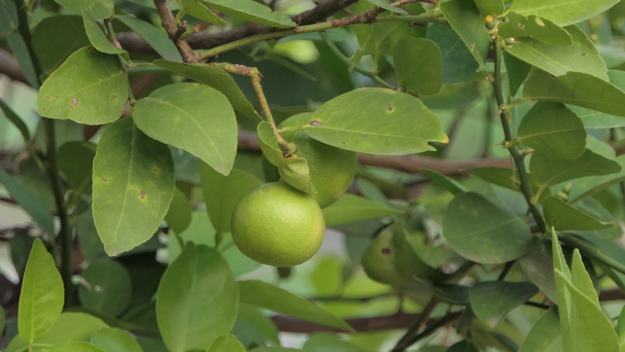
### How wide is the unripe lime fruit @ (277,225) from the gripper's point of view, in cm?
4.2 cm.

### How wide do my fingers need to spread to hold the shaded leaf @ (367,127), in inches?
1.2 in.

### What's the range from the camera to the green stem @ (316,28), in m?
0.435 m.

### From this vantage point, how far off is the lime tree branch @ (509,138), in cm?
47.7 cm.

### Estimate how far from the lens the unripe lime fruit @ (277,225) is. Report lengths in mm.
425 mm.

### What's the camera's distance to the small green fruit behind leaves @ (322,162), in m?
0.441 m.

